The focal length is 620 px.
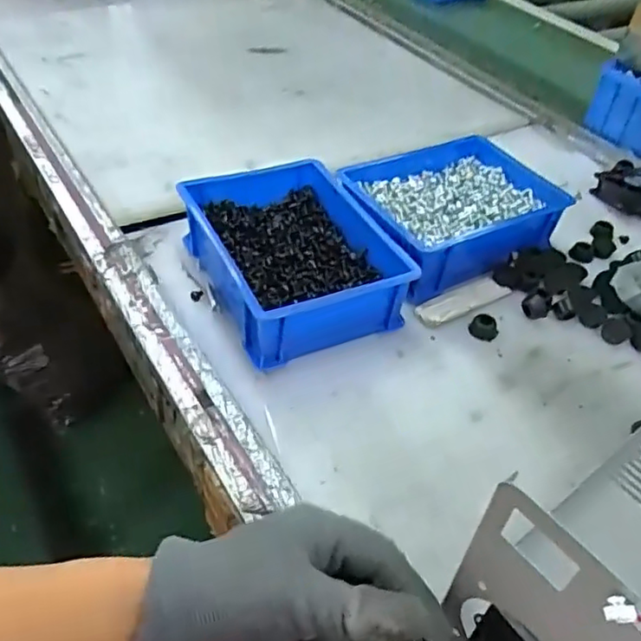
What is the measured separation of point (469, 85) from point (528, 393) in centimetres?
58.0

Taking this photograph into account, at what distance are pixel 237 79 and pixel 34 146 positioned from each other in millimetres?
300

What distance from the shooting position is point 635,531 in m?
0.390

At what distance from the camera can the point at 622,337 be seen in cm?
55.3

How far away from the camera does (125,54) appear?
2.980 ft

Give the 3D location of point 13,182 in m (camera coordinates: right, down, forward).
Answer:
(-0.873, -0.393, 1.768)

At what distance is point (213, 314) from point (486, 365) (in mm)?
235

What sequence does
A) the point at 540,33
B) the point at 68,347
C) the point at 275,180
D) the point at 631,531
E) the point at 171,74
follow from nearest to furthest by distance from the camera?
the point at 631,531 → the point at 275,180 → the point at 171,74 → the point at 540,33 → the point at 68,347

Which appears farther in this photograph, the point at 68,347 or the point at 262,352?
the point at 68,347

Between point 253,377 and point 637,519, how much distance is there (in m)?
0.283

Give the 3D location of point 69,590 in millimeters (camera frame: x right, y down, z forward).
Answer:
(-120, 129, 298)

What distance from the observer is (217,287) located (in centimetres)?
56.4

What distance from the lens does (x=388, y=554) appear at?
1.016 ft

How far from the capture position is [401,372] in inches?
20.06

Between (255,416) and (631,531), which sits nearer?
(631,531)

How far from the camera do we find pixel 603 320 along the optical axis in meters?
0.562

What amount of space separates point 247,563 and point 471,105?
0.752m

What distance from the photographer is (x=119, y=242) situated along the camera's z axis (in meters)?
0.593

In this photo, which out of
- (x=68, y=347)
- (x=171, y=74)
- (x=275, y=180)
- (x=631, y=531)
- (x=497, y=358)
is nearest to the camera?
(x=631, y=531)

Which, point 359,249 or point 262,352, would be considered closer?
point 262,352

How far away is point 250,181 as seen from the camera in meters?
0.597

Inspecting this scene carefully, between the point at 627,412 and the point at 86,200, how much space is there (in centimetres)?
54.4

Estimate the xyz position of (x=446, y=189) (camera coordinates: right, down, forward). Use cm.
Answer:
(13.0, -13.6, 64.2)
